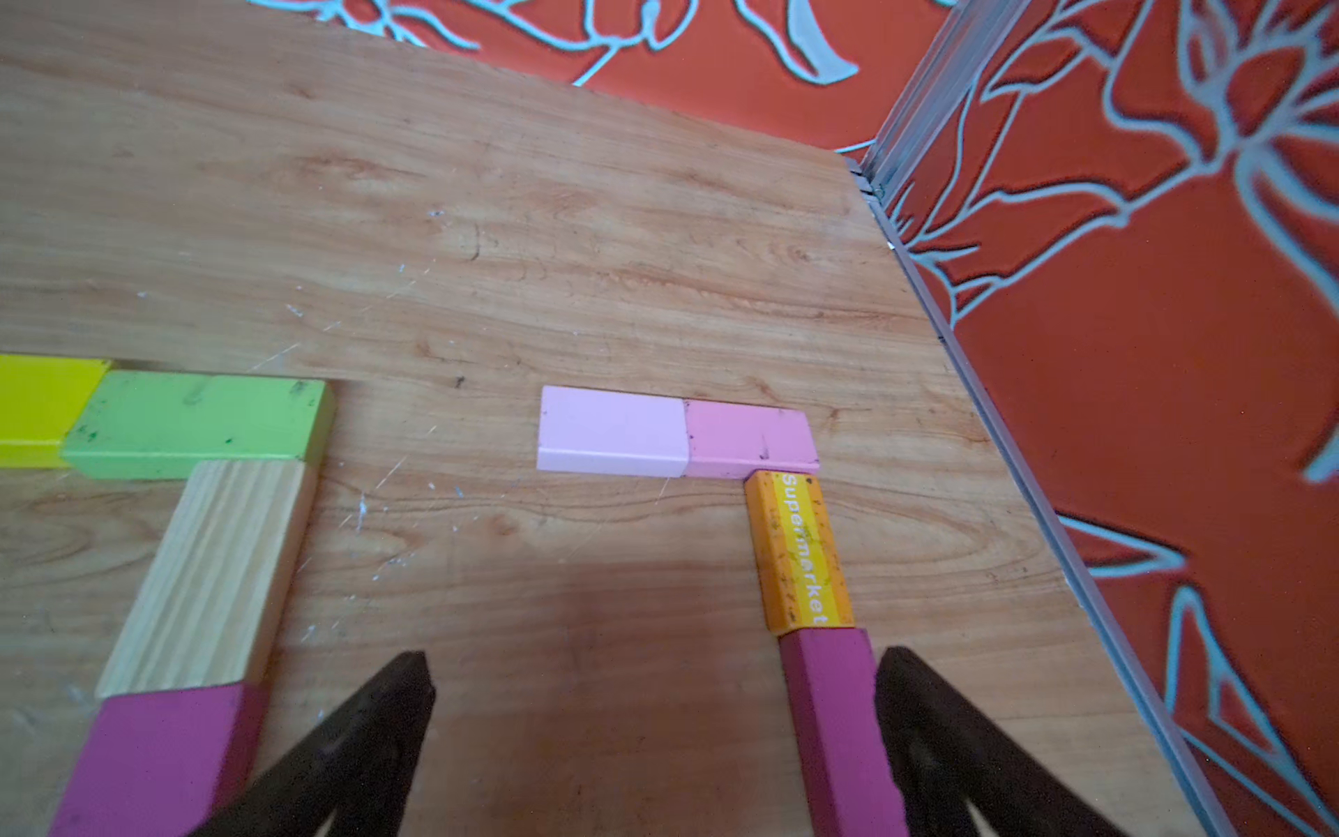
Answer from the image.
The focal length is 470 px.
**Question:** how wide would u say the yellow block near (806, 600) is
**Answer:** About 32 mm.

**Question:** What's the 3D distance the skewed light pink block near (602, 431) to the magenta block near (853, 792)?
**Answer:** Approximately 135 mm.

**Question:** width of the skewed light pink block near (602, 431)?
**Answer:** I'd estimate 32 mm.

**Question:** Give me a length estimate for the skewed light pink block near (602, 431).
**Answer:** About 59 mm, I think.

